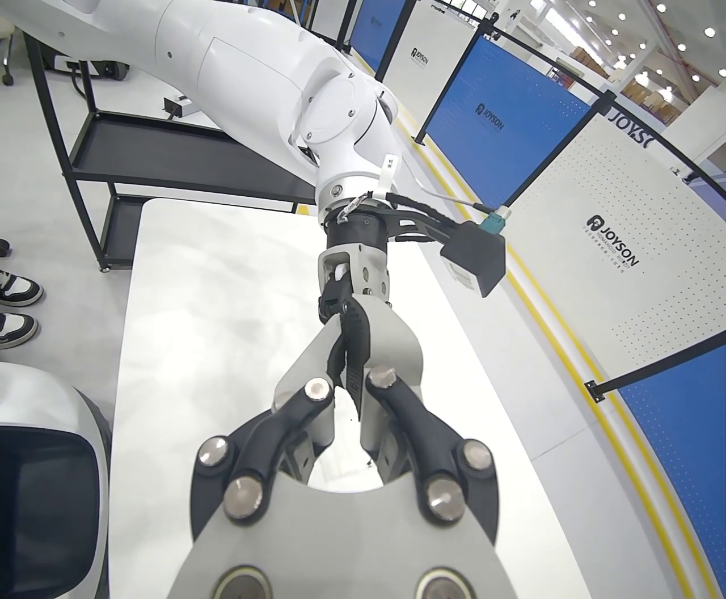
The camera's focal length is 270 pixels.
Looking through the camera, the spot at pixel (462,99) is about 207 centimetres away.
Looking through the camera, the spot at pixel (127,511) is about 25 centimetres away.
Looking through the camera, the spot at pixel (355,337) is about 11 centimetres away.
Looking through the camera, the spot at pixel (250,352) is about 38 centimetres away.
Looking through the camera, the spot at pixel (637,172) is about 127 centimetres away.
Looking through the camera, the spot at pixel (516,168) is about 182 centimetres away.
